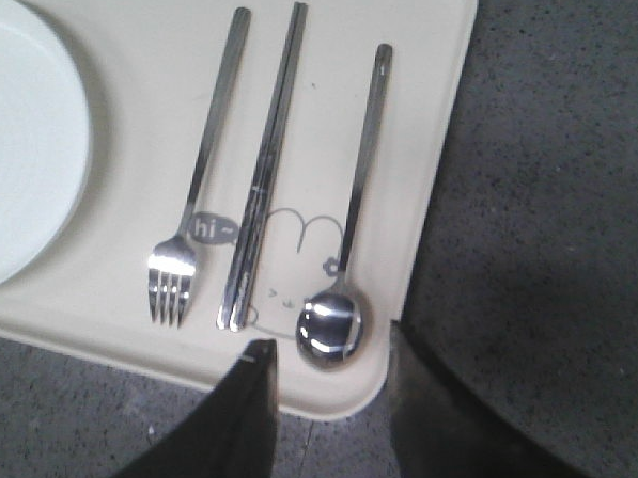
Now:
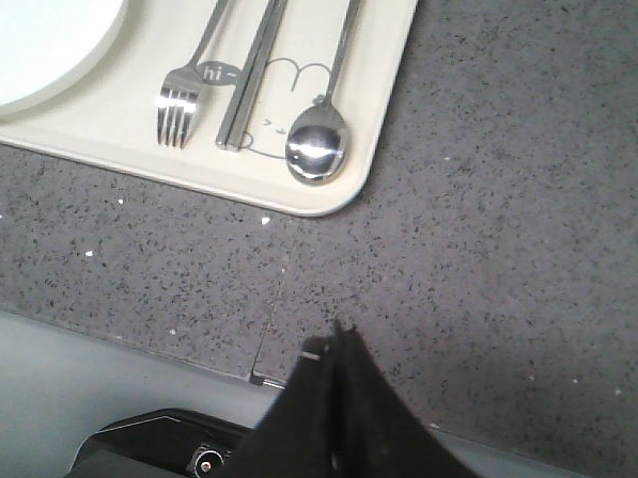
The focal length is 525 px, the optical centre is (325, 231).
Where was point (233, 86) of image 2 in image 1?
[231, 247]
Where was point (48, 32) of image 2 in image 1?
[7, 174]
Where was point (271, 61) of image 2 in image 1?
[272, 212]
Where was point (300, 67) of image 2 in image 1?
[306, 221]
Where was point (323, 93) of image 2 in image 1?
[334, 257]
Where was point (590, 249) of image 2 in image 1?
[628, 453]
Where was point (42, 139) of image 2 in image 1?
[23, 317]
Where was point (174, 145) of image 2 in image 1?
[171, 323]
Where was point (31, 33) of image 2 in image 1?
out of view
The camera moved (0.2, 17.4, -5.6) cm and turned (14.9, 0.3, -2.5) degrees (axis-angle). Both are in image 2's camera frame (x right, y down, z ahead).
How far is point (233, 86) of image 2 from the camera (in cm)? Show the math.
In image 1: (231, 247)
Lens distortion: small
With the camera's turn undone = (231, 247) rotated by (-14.9, -0.3, 2.5) degrees = (220, 384)
Shift in y = 384 - 86 = 298 px
Pixels from centre = 384 - 231 = 153 px
Depth = (focal length * move down - pixels from centre * move ahead) / shift = (525 * 17.4 - 153 * (-5.6)) / 298 = (9135 - (-856.8)) / 298 = 9991.8 / 298 = 33.5 cm
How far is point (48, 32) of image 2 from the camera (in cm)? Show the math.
In image 1: (7, 174)
Lens distortion: small
With the camera's turn undone = (7, 174) rotated by (-14.9, -0.3, 2.5) degrees = (2, 297)
Shift in y = 297 - 32 = 265 px
Pixels from centre = 297 - 231 = 66 px
Depth = (focal length * move down - pixels from centre * move ahead) / shift = (525 * 17.4 - 66 * (-5.6)) / 265 = (9135 - (-369.6)) / 265 = 9504.6 / 265 = 35.9 cm
